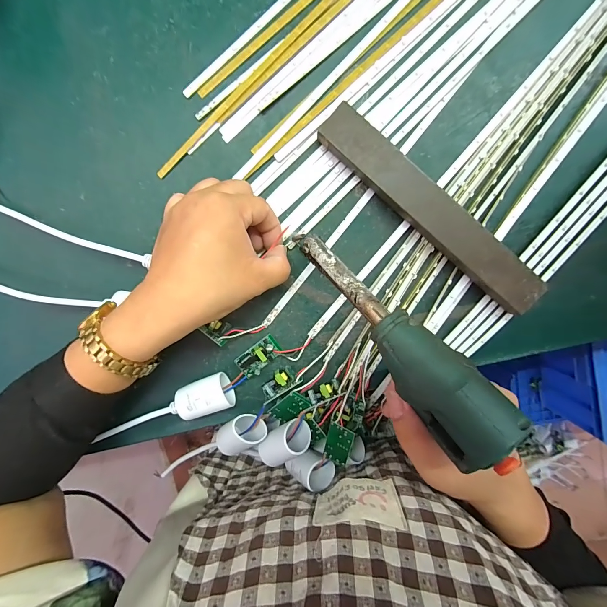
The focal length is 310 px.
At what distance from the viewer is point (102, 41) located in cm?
23.3

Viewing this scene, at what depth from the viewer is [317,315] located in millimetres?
261

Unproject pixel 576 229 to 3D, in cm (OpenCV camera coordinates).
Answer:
(20.9, -5.6, 24.5)

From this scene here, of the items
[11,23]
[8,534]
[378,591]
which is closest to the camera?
[378,591]

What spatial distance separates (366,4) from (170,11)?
5.83 inches

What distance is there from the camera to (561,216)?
24.5 cm

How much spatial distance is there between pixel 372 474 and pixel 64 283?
0.303 metres

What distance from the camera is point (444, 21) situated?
234mm

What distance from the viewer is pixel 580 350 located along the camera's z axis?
62.6 cm

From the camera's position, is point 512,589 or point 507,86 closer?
point 512,589

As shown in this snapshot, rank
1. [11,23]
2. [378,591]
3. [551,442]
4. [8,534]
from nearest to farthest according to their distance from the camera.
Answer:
[378,591] → [8,534] → [11,23] → [551,442]

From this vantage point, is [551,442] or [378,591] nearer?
[378,591]

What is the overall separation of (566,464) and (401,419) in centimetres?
143.2

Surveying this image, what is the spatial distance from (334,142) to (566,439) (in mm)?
1189

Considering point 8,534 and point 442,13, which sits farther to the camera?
point 442,13

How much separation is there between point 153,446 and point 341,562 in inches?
35.23

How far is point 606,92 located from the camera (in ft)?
0.780

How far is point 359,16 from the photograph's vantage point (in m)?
0.232

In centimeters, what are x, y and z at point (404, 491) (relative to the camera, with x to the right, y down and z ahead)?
(7.2, 13.4, 21.9)

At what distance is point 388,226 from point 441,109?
94 mm

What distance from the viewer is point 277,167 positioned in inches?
9.57

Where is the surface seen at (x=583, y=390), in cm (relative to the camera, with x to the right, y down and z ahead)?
(56.3, 17.6, 64.0)

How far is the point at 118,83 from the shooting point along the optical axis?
0.237 m
